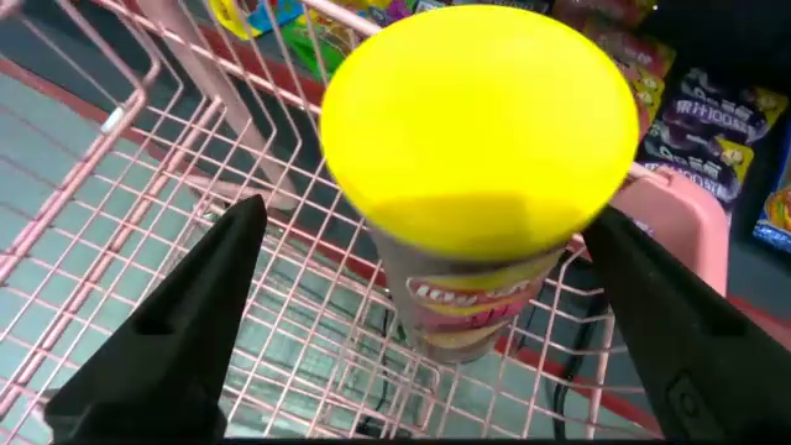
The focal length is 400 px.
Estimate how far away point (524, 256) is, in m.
0.082
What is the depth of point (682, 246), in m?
0.178
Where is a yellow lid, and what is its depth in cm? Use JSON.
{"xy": [480, 118], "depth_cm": 8.8}
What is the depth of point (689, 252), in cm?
17.4
